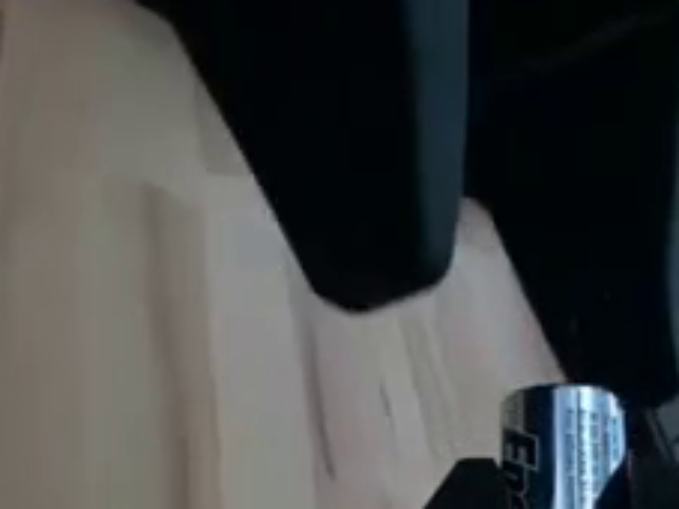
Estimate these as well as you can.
From the viewpoint of this photo, the surface at (246, 462) is 35.1 cm away.
From the viewpoint of this photo, the surface at (207, 312) is 39.3 cm away.
The surface at (112, 133) appears at a camera distance of 42.8 cm.
With the surface at (375, 187) set to zero depth, the surface at (10, 435) sits at 21.9 cm.
Between the surface at (390, 339) and the surface at (375, 187), the distance is 39.1 cm.
The surface at (246, 462) and the surface at (207, 312) sit about 6.8 cm from each other.
From the surface at (507, 342) to the surface at (10, 435) it is 31.1 cm.
